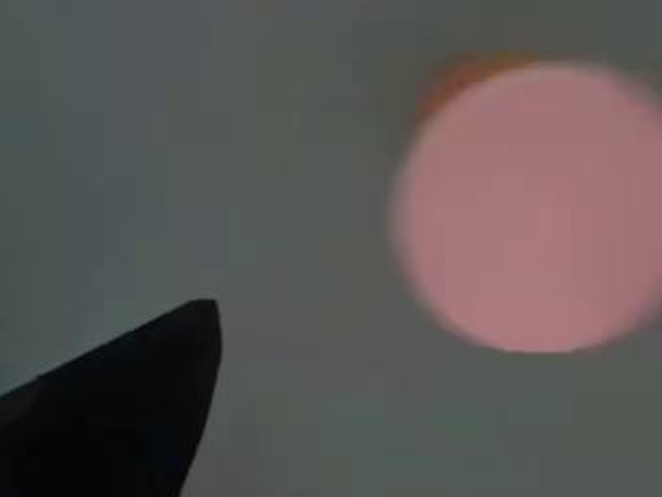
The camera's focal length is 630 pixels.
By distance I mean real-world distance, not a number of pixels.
[INFO] the point at (x=183, y=207) to the point at (x=478, y=462) dist: 11.9 cm
[INFO] sensor-to-point at (x=248, y=338) distance: 18.7 cm
[INFO] the point at (x=183, y=207) distance from viewpoint: 17.2 cm
[INFO] Euclidean distance the point at (x=452, y=293) to the point at (x=6, y=59): 12.5 cm
[INFO] the point at (x=6, y=59) camera range: 16.0 cm
[INFO] the point at (x=232, y=441) z-depth: 20.1 cm
[INFO] the point at (x=452, y=293) z distance from camera: 11.0 cm
[INFO] the point at (x=454, y=143) observed depth: 10.2 cm
